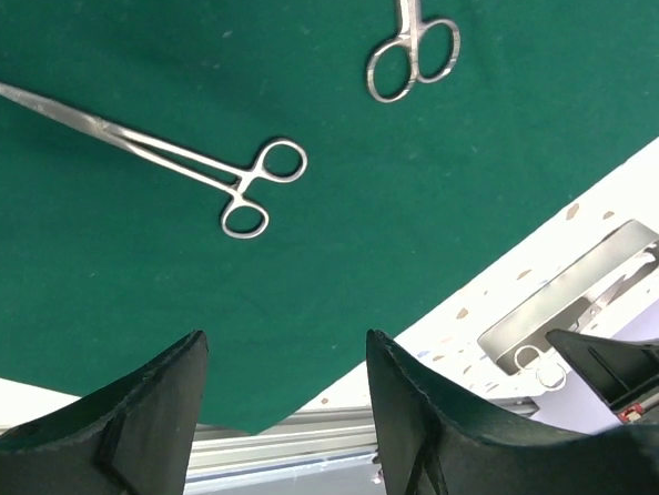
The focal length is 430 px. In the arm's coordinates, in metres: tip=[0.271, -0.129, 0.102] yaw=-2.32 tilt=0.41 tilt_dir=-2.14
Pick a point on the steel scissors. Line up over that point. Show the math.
Steel scissors: pixel (413, 28)
Going straight down, the gripper lands at: (218, 195)
Offset right in the picture ≈ 0.095 m
Offset up in the picture ≈ 0.065 m
Picture right, in the arm's axes = (cos(yaw), sin(yaw)) = (cos(-2.32), sin(-2.32)) = (-0.681, -0.732)
Picture up, in the arm's axes = (-sin(yaw), cos(yaw)) = (0.732, -0.681)
Move = offset right * picture right + offset up * picture up = 0.095 * (-0.681, -0.732) + 0.065 * (0.732, -0.681) = (-0.017, -0.114) m
New position = tip + move = (0.271, -0.129) + (-0.017, -0.114) = (0.254, -0.243) m
Length of the move = sqrt((-0.017)^2 + (-0.114)^2) = 0.115 m
Lined up to begin with (within 0.02 m)? 0.115 >= 0.02, so no
